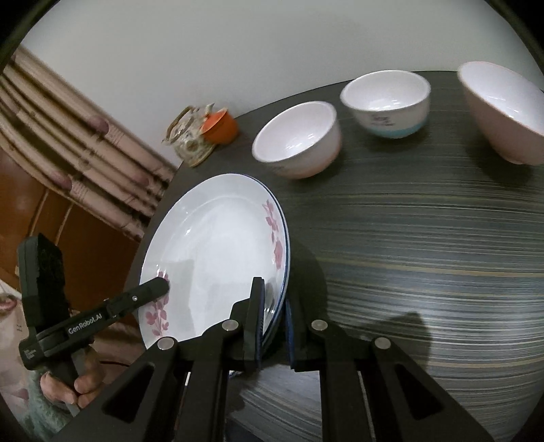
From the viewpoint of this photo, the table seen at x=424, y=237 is 6 in away.
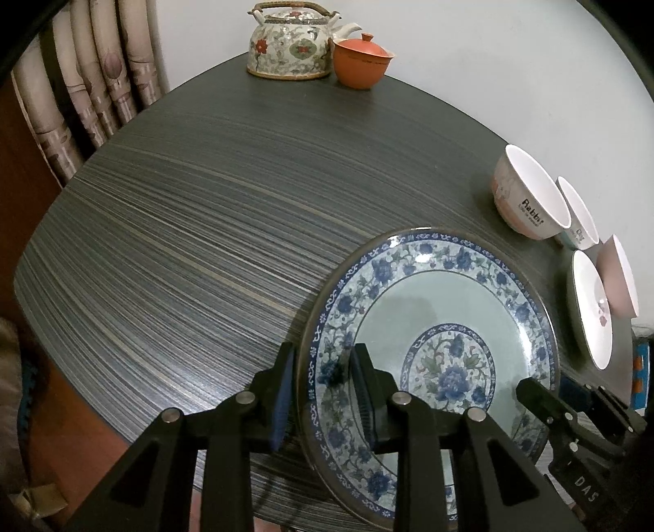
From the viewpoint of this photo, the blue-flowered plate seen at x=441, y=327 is 6 in away.
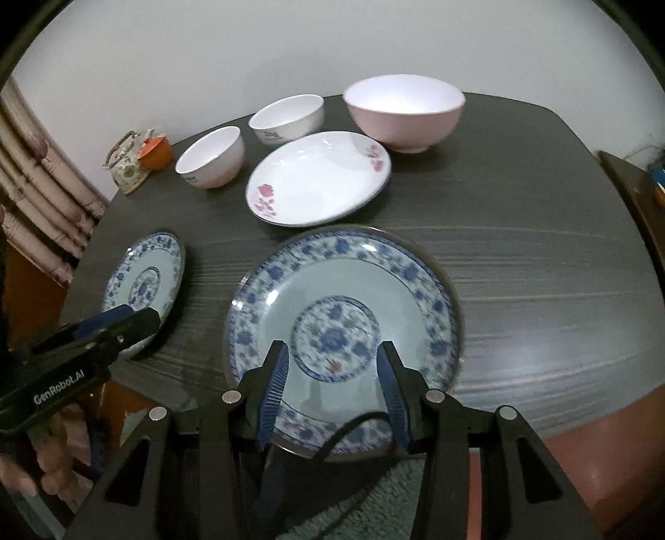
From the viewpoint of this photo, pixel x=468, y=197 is 9 in away.
